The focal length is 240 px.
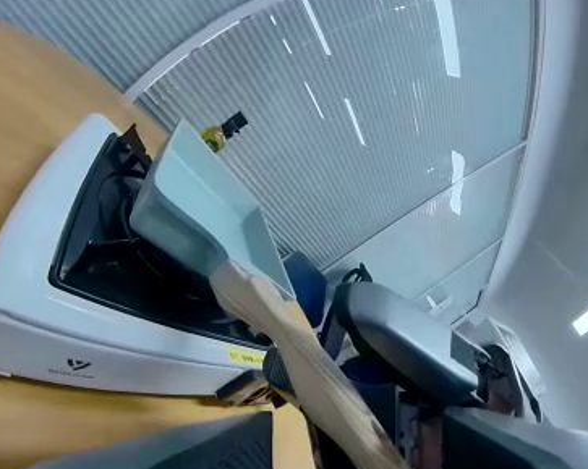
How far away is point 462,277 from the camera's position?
6.518ft

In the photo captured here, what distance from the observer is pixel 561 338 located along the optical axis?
1.652 m

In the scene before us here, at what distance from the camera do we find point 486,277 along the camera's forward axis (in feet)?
7.313

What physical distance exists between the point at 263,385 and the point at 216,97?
2.545 ft

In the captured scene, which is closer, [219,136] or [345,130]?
[219,136]

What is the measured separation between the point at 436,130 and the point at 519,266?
101.19 inches

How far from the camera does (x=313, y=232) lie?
1.133m

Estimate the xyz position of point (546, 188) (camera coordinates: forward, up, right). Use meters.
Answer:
(1.465, 0.577, 2.135)

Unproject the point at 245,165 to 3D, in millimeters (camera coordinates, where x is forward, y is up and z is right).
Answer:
(879, 234, -168)

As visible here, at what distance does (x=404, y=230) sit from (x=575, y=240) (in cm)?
205.0

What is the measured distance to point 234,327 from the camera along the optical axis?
8.65 inches

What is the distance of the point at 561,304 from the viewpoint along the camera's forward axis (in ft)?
5.401

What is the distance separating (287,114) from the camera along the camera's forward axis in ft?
2.665

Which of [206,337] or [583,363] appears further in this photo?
[583,363]

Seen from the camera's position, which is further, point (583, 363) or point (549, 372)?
point (549, 372)

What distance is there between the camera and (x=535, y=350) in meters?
2.065

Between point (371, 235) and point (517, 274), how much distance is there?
2606 mm

